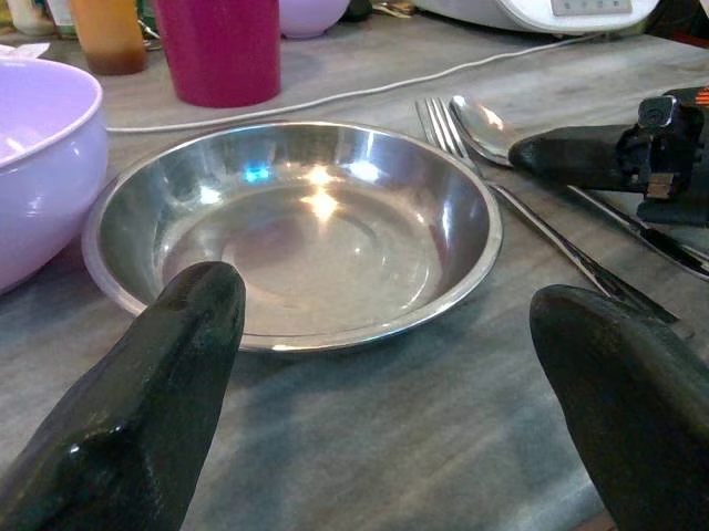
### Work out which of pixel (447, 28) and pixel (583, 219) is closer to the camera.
Going with pixel (583, 219).

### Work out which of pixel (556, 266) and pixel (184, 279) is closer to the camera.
Going with pixel (184, 279).

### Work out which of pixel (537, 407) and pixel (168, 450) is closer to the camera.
Going with pixel (168, 450).

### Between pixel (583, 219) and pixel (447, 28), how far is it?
Estimated: 0.420 m.

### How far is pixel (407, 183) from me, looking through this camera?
I'd say 0.225 m.

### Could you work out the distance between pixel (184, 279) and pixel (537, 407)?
The distance is about 0.119 m.

